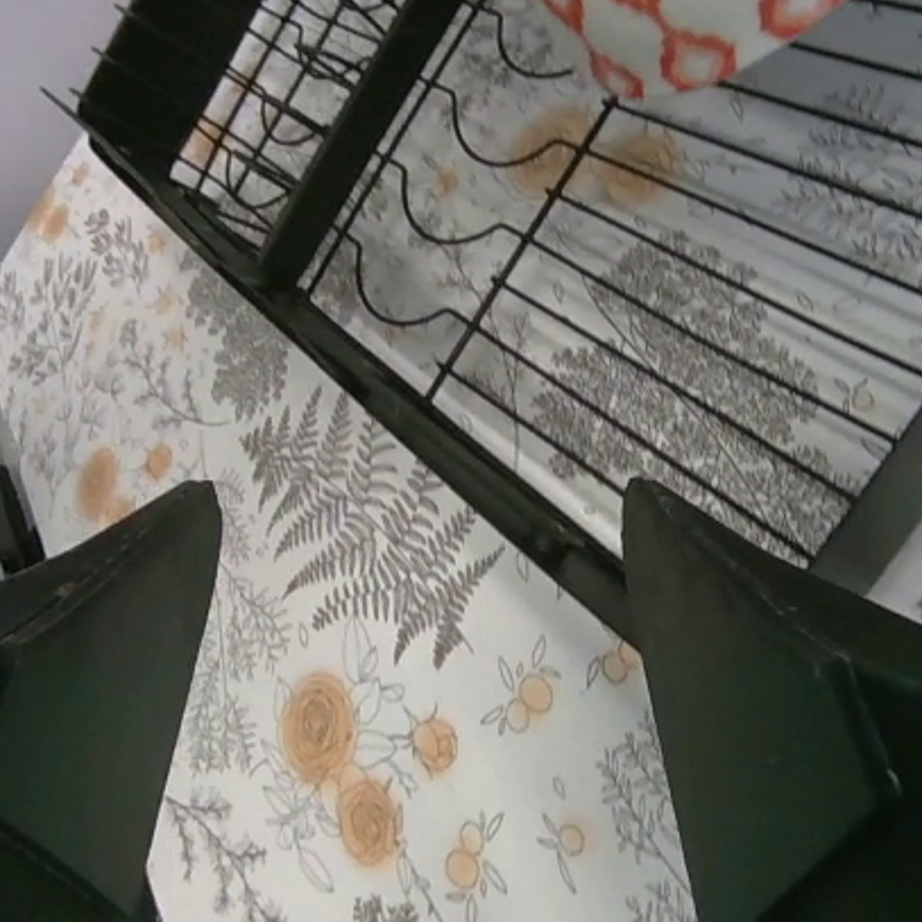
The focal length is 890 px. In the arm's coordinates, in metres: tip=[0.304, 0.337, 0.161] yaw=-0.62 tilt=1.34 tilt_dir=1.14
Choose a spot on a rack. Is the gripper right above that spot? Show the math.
Rack: at (766, 293)
Spot straight below the gripper: (735, 611)
Gap right in the picture ≈ 0.023 m
Gap up in the picture ≈ 0.093 m
Picture right, in the arm's axes = (cos(yaw), sin(yaw)) = (cos(-0.62), sin(-0.62)) = (0.814, -0.581)
Picture up, in the arm's axes = (-sin(yaw), cos(yaw)) = (0.581, 0.814)
Move = gap right × picture right + gap up × picture up = 0.023 × (0.814, -0.581) + 0.093 × (0.581, 0.814) = (0.073, 0.062) m
Goal = tip + move = (0.304, 0.337) + (0.073, 0.062) = (0.377, 0.399) m
Distance to move = √(0.073² + 0.062²) = 0.096 m
Lined up (within 0.02 m)? 0.096 ≥ 0.02, so no
